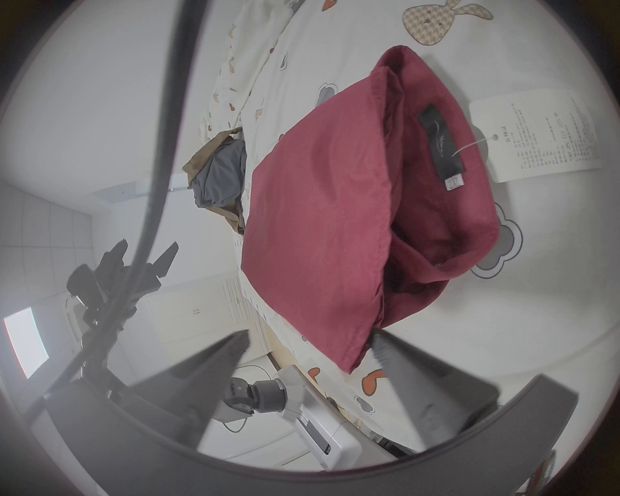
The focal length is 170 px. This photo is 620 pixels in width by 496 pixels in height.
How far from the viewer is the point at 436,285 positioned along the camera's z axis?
103mm

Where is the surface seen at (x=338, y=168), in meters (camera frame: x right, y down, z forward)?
(0.017, -0.046, 0.090)

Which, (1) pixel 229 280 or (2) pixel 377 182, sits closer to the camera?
(2) pixel 377 182

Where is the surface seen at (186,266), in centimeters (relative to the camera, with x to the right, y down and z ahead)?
(-202.5, 29.6, 237.1)

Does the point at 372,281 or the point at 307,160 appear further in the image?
the point at 307,160

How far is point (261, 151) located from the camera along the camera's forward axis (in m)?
0.378

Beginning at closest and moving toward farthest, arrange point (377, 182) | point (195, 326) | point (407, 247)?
point (377, 182) → point (407, 247) → point (195, 326)

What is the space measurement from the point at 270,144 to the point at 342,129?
30.6 centimetres

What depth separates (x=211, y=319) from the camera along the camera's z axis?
7.894 feet

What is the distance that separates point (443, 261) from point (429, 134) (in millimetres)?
84

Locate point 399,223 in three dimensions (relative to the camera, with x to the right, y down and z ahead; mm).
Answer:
(66, -18, 114)

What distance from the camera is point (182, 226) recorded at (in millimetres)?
2369

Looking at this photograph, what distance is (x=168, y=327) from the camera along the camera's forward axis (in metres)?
2.035

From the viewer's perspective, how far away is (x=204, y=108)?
843 millimetres

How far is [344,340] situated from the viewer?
8.9cm

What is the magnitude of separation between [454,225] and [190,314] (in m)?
3.160

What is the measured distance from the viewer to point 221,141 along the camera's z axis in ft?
1.652

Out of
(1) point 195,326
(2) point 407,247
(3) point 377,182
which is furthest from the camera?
(1) point 195,326

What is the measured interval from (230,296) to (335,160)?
3025 mm

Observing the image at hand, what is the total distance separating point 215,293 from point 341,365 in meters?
2.991

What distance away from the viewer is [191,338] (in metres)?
2.178

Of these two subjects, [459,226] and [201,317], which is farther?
[201,317]

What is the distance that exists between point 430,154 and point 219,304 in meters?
3.079
